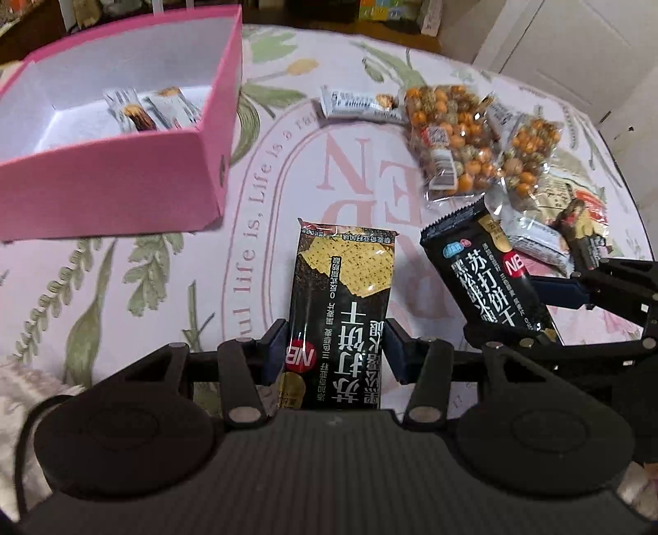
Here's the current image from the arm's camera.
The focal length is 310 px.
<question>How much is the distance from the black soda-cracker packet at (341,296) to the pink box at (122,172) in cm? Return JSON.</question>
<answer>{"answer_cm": 15.1}</answer>
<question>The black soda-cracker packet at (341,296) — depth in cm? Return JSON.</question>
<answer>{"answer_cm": 14.8}</answer>
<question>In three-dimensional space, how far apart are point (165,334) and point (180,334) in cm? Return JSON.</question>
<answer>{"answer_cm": 1.2}</answer>
